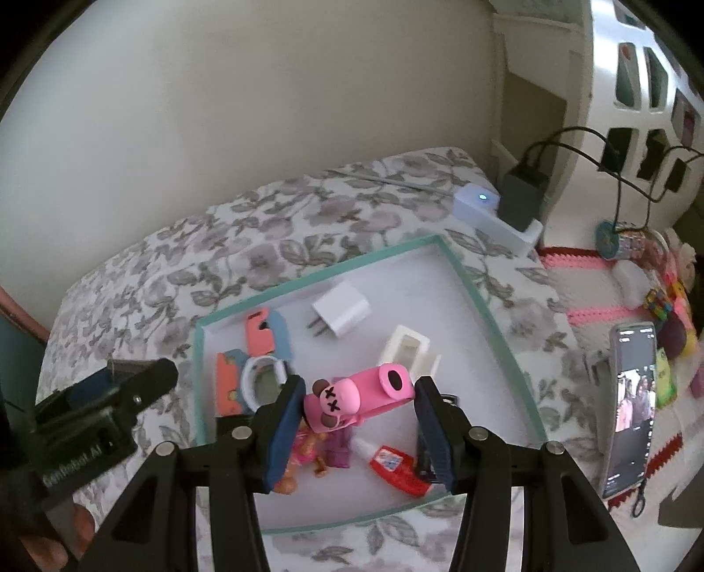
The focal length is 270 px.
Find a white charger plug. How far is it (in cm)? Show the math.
Position in the image: (341, 315)
Endpoints: (322, 295), (351, 329)
Span in the image = √((351 - 322)² + (329 - 295)²) = 45 px
True span ≈ 4.2 cm
Depth = focal length · true span / span in the image = 270 · 4.2 / 45 = 25.2 cm
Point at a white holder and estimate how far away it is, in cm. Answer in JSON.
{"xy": [406, 352], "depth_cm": 21.8}
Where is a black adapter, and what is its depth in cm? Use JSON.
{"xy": [521, 196], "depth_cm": 22.2}
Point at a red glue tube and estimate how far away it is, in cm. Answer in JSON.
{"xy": [396, 468], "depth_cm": 17.7}
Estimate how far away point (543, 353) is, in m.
0.22
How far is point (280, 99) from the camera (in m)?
0.35
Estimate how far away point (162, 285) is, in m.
0.35
